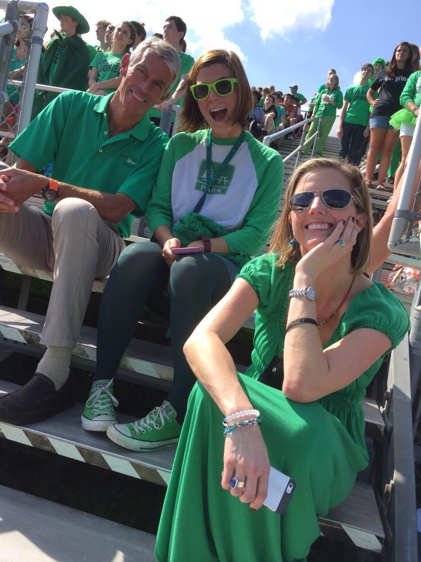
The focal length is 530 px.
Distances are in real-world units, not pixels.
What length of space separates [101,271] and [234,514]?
1.48 meters

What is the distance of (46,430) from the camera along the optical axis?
213cm

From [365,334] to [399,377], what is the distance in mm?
894

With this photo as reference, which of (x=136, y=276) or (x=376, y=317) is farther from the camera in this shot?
(x=136, y=276)

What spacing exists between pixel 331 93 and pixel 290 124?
2.81m

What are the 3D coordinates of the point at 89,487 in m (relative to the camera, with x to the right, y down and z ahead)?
(-0.62, 1.07, 2.72)

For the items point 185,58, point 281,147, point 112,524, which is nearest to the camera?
point 112,524

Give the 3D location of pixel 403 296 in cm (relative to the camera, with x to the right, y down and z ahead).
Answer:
(149, 12, 409)

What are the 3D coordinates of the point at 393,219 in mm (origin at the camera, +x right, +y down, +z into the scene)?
(968, -328, 2808)

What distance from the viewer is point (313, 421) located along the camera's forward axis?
156 cm

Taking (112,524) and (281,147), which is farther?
(281,147)

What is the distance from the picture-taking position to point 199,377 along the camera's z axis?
1688mm

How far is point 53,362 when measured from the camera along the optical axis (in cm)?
225

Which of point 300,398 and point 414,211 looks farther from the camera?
point 414,211

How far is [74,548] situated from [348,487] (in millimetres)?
987

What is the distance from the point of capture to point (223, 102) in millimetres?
2561

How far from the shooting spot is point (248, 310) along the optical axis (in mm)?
1909

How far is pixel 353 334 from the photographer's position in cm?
175

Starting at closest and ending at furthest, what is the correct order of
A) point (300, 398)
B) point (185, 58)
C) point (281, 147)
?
point (300, 398) < point (185, 58) < point (281, 147)

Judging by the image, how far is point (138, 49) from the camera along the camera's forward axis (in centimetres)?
273

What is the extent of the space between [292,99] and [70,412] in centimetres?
1249

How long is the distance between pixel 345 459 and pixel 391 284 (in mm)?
2407

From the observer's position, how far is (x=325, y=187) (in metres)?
1.90
